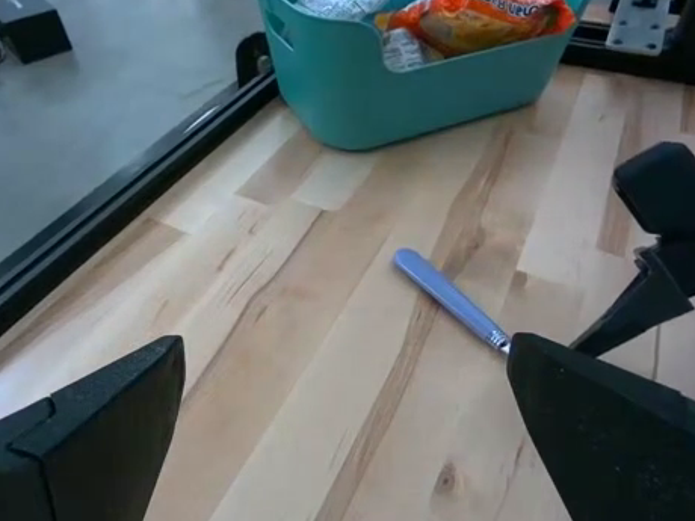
What depth would a depth sensor at the camera report for the surface at [296, 109]? Reply in plain English.
=> Along the camera's viewing axis, the surface at [296, 109] is 444 mm out.
What is the depth value of the surface at [0, 225]? Reply in plain English.
=> The depth at the surface at [0, 225] is 1643 mm.
How far away does the surface at [49, 97] sit from the point where this was shot? Reply in plain English.
=> Along the camera's viewing axis, the surface at [49, 97] is 2278 mm out.
